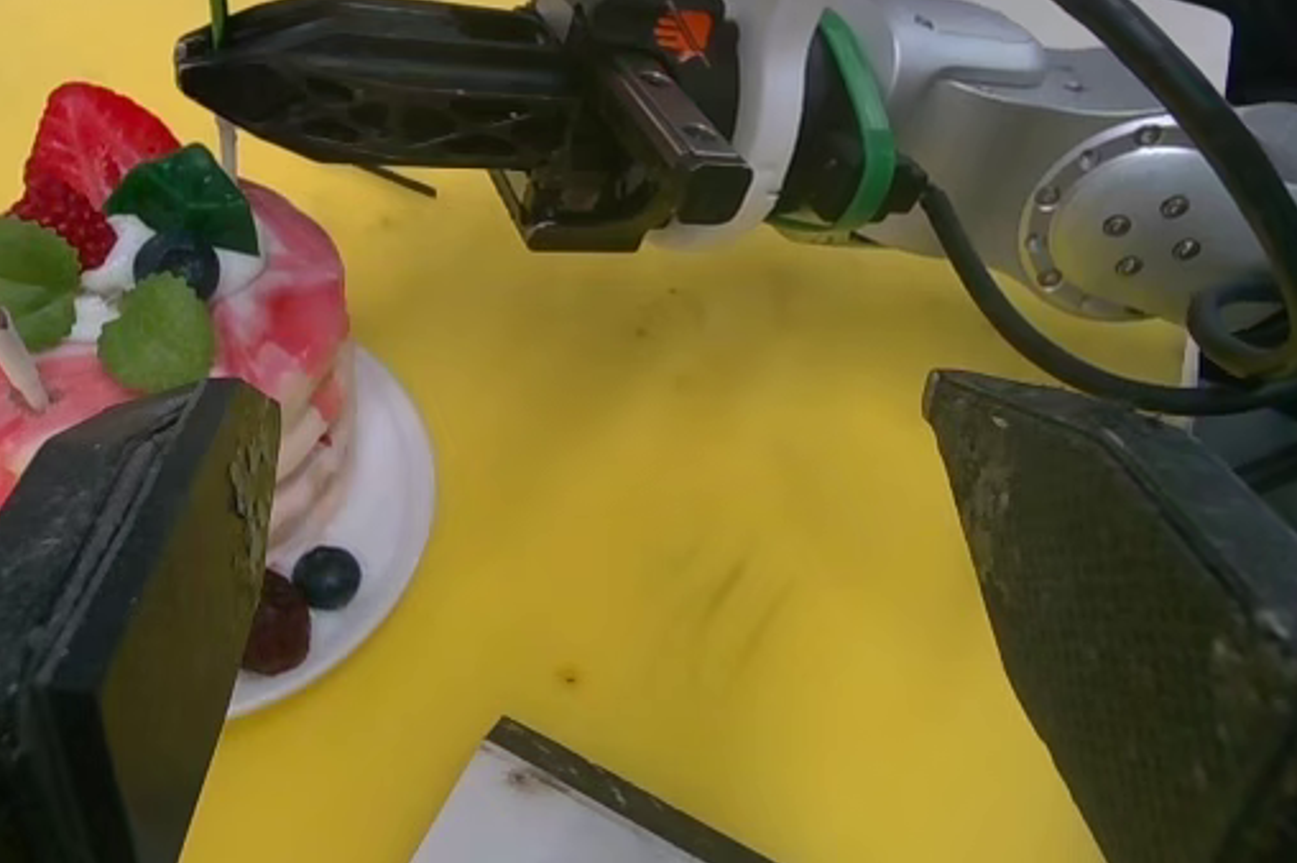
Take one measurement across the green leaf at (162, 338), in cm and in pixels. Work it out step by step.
Real size ≈ 1.9 cm
Endpoints: (119, 382), (200, 301)
Size in the image = √((200 - 119)² + (382 - 301)²) = 115 px
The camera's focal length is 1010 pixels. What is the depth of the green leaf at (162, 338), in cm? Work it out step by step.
Depth = focal length × real size / size in the image = 1010 × 1.9 / 115 = 16.7 cm
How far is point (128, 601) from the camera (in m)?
0.06
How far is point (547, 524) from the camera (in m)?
0.24
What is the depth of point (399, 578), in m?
0.21
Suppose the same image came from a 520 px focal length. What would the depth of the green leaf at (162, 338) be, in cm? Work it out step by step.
Depth = focal length × real size / size in the image = 520 × 1.9 / 115 = 8.6 cm
